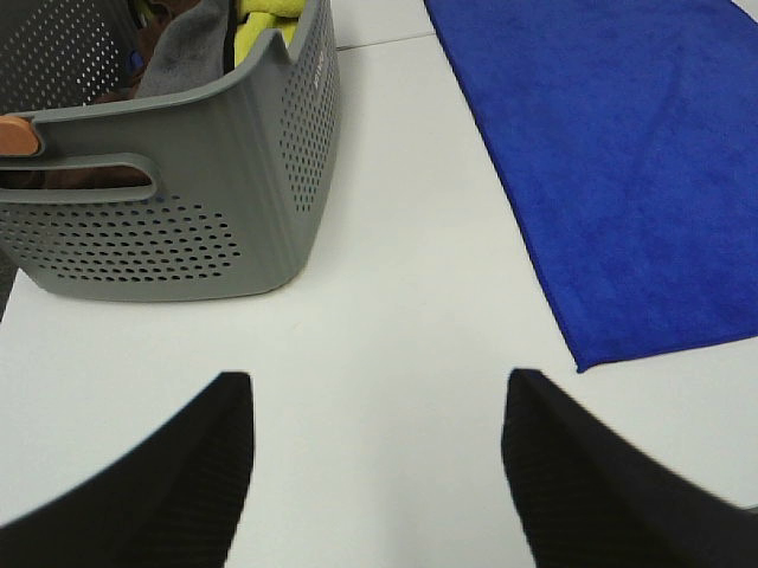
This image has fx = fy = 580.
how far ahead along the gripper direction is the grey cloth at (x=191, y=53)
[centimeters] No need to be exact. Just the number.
41
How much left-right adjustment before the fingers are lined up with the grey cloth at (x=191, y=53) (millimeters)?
left by 145
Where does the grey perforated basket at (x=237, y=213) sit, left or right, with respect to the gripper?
left
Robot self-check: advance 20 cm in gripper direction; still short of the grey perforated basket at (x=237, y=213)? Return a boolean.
true
